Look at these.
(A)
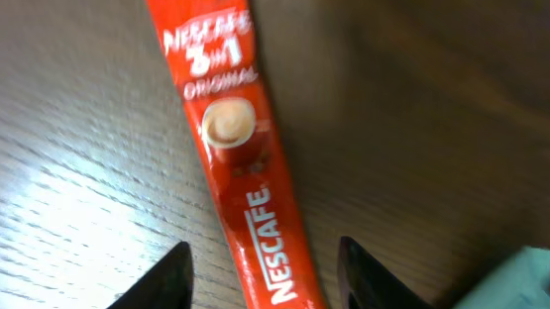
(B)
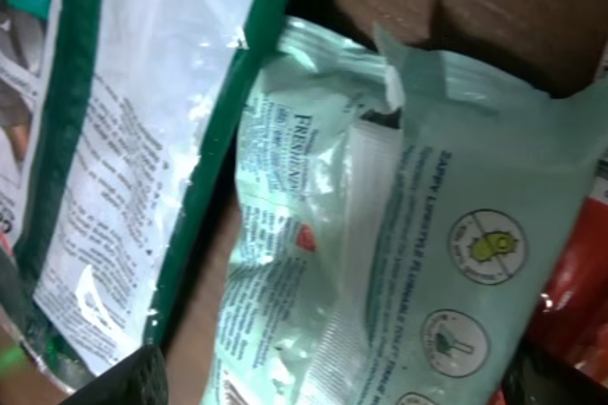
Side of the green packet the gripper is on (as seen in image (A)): left
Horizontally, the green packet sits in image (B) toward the right.
